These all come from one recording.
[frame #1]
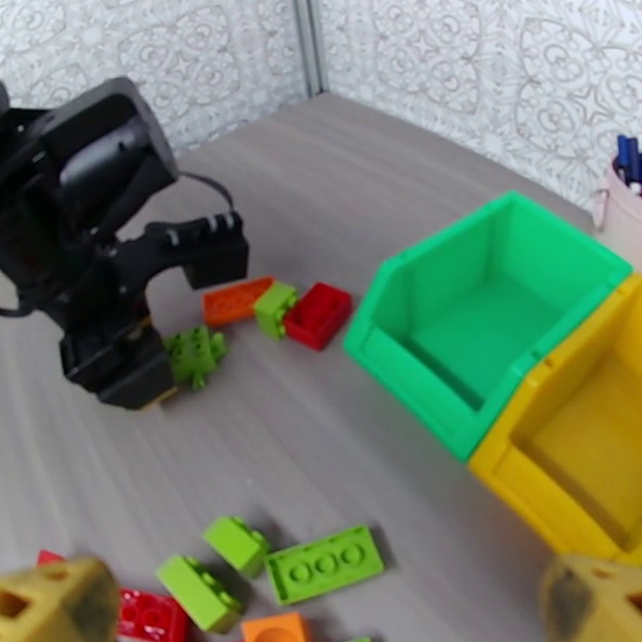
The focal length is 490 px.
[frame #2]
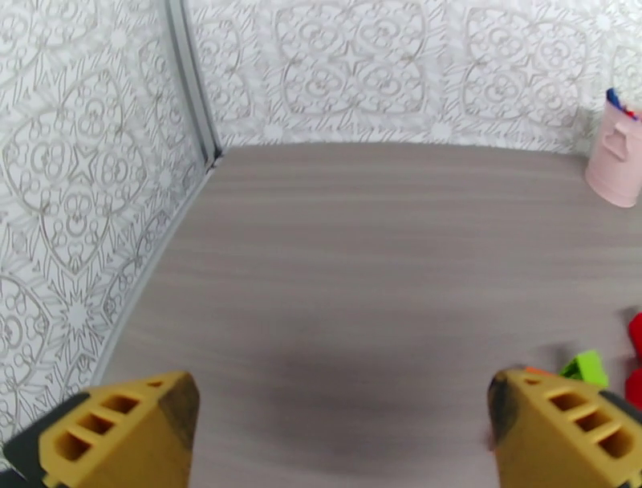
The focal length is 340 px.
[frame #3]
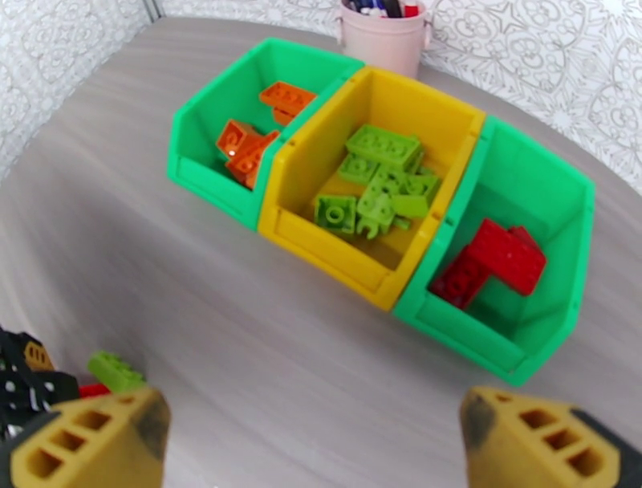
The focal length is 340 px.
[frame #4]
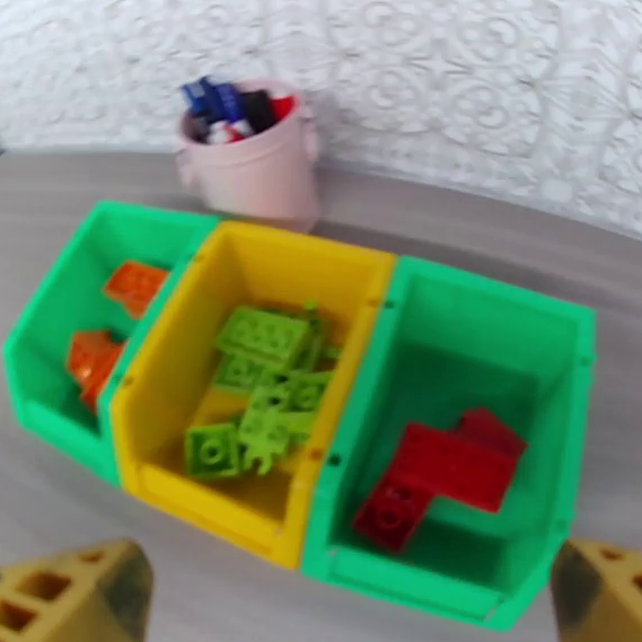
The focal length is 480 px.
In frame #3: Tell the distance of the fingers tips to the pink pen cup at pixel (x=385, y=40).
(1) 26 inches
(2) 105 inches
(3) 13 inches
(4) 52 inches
(3)
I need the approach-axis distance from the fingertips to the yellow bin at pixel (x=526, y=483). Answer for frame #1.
5 inches
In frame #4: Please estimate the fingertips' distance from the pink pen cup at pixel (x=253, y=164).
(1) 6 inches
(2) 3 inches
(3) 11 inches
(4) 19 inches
(3)
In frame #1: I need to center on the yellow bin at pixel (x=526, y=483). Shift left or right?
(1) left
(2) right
(2)
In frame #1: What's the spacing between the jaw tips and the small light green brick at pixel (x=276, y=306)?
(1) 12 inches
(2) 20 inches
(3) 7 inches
(1)
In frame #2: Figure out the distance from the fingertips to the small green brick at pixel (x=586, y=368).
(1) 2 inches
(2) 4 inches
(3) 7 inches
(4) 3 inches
(3)
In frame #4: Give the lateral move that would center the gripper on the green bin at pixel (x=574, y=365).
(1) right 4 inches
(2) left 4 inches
(1)
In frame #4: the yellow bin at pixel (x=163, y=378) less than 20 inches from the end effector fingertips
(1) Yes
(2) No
(1)
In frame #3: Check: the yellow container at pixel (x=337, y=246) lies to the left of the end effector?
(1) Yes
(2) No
(2)
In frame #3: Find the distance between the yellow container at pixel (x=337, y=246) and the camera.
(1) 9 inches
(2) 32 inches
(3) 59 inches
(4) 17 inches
(1)
